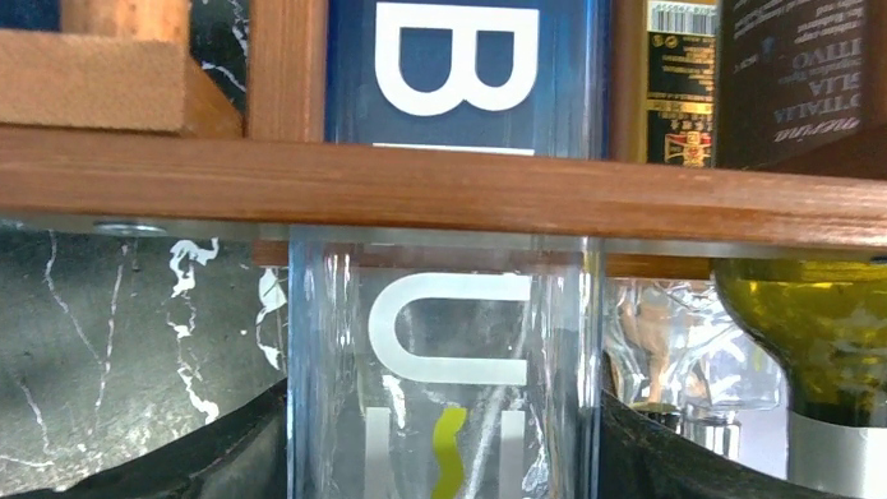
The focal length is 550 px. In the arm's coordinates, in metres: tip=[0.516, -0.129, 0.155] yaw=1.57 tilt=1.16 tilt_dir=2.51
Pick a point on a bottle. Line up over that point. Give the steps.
Bottle: pixel (868, 326)
Where the gripper would land: (189, 345)
Error right in the image ≈ 0.035 m
Error up in the image ≈ 0.016 m
Image right, in the arm's axes = (cos(yaw), sin(yaw)) = (cos(1.57), sin(1.57)) = (0.001, 1.000)
Image up, in the arm's axes = (-sin(yaw), cos(yaw)) = (-1.000, 0.001)
Move = error right × image right + error up × image up = 0.035 × (0.001, 1.000) + 0.016 × (-1.000, 0.001) = (-0.016, 0.035) m
Target = tip + move = (0.516, -0.129) + (-0.016, 0.035) = (0.500, -0.094) m
Distance to move = √((-0.016)² + 0.035²) = 0.038 m
Already lined up (within 0.02 m)? 0.038 ≥ 0.02, so no
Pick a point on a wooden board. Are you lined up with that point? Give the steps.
Wooden board: pixel (52, 79)
Where the gripper would land: (189, 345)
Error right in the image ≈ -0.097 m
Error up in the image ≈ 0.045 m
Image right, in the arm's axes = (cos(yaw), sin(yaw)) = (cos(1.57), sin(1.57)) = (0.001, 1.000)
Image up, in the arm's axes = (-sin(yaw), cos(yaw)) = (-1.000, 0.001)
Move = error right × image right + error up × image up = -0.097 × (0.001, 1.000) + 0.045 × (-1.000, 0.001) = (-0.045, -0.097) m
Target = tip + move = (0.516, -0.129) + (-0.045, -0.097) = (0.471, -0.226) m
Distance to move = √((-0.045)² + (-0.097)²) = 0.107 m
Lined up (within 0.02 m)? 0.107 ≥ 0.02, so no
